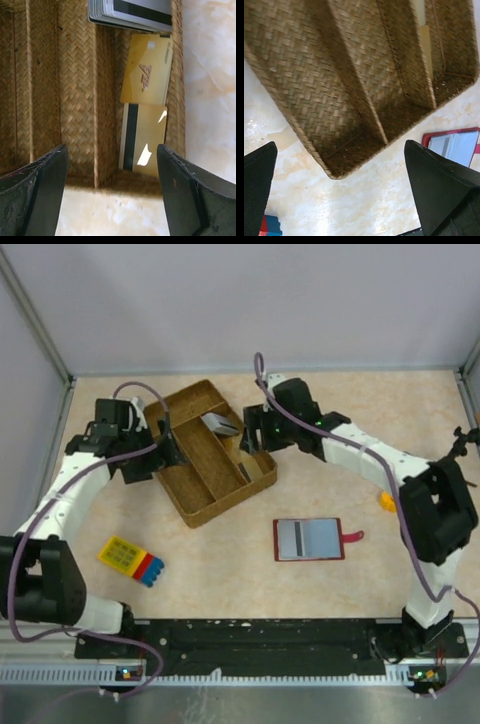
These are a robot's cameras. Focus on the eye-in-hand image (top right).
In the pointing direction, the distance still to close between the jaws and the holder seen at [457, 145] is 14.7 centimeters.
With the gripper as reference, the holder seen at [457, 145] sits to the right.
